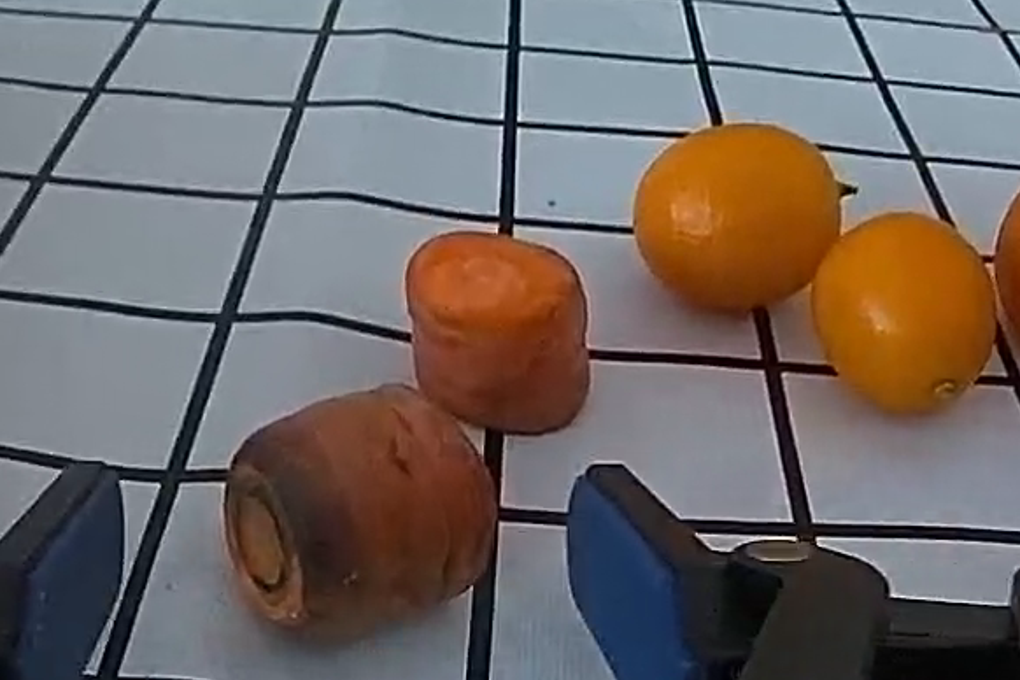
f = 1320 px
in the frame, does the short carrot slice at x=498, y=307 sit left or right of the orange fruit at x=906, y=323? left
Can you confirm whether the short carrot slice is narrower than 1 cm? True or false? False
